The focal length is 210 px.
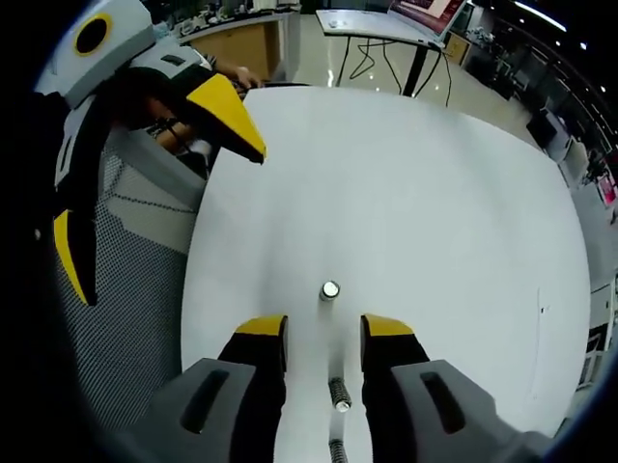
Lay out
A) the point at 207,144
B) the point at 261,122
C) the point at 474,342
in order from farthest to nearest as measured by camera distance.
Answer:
the point at 207,144 > the point at 261,122 > the point at 474,342

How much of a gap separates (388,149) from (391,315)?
240 mm

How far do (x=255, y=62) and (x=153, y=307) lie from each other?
2.122 m

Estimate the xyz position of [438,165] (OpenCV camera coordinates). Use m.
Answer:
(0.200, -0.104, 0.282)

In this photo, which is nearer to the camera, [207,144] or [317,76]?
[207,144]

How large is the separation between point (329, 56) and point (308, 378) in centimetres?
307.8

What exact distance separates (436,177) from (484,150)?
204mm

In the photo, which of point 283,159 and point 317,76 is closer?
point 283,159

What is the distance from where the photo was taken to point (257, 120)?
12.43 inches

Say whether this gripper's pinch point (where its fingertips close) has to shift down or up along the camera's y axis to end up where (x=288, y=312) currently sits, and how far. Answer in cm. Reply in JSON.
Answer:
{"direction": "down", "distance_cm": 2.4}

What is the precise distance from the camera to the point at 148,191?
0.588 ft

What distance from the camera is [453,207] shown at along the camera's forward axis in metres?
0.251

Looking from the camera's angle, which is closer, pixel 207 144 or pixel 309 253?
pixel 309 253

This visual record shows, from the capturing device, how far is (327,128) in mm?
304

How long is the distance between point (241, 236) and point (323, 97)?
12.05 inches

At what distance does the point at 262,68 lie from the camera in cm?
149.1

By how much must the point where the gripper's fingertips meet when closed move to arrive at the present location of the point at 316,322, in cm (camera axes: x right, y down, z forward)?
(-0.4, 3.4, 6.9)

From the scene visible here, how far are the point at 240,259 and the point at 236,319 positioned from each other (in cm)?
6.8

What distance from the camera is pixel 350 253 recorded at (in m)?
0.224

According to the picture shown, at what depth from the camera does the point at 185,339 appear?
179 mm

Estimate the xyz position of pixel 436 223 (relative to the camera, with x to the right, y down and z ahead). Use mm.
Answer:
(161, -7, 241)

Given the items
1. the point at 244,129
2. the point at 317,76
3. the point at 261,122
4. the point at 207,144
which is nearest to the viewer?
the point at 244,129

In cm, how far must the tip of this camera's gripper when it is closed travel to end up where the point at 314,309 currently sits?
7.8

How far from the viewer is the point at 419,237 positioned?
0.232 meters

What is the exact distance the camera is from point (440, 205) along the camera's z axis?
0.252 metres

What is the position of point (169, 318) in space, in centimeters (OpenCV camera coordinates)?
(-18.8, 11.5, 19.3)

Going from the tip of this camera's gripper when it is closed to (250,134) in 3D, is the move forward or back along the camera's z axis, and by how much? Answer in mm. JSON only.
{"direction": "back", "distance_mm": 48}
